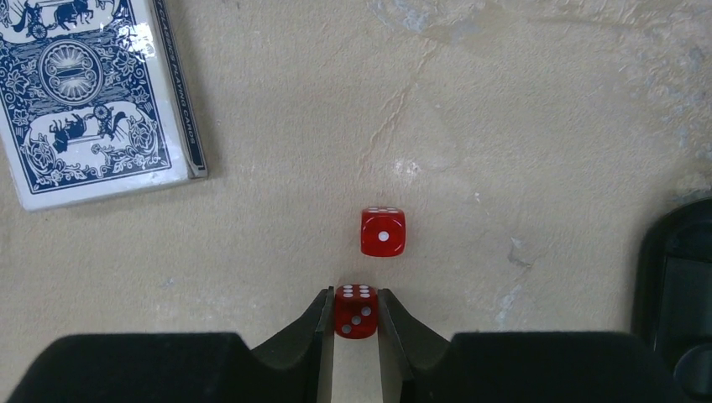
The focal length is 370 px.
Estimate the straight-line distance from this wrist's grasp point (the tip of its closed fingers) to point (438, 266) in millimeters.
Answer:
40

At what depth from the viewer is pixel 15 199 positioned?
155 millimetres

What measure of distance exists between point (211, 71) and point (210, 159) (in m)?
0.036

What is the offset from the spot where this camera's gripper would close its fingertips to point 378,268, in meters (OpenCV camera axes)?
(0.009, -0.009, 0.015)

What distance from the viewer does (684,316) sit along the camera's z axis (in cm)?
14.6

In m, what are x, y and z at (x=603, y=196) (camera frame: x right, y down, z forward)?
(0.105, -0.004, 0.158)

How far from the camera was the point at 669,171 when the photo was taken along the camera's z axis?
15.7 centimetres

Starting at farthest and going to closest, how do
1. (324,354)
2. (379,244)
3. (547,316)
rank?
1. (547,316)
2. (379,244)
3. (324,354)

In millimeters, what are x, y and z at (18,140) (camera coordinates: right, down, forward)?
(-127, -24, 133)

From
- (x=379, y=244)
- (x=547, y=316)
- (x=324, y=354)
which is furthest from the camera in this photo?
(x=547, y=316)

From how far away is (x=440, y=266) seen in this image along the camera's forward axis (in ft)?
0.529

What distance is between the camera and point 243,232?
0.517ft

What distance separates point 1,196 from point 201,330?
102mm

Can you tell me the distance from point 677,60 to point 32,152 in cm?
25.8

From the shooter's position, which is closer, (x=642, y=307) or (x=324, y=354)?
(x=324, y=354)

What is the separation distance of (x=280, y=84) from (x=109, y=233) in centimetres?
9.9

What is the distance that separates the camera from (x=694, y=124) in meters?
0.155

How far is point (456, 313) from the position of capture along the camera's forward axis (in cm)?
16.4

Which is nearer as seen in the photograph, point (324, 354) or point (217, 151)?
point (324, 354)

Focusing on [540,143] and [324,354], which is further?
[540,143]

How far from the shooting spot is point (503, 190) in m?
0.157

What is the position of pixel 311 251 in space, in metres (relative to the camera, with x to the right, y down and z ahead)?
(-0.022, 0.020, 0.159)

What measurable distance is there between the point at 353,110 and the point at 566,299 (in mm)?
127

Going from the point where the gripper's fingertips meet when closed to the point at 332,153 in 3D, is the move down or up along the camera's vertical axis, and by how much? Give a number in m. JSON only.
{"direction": "up", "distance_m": 0.058}

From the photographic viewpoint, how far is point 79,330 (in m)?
0.163

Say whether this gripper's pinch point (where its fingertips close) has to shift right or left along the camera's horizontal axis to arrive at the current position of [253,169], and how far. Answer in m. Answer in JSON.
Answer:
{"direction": "left", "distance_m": 0.044}
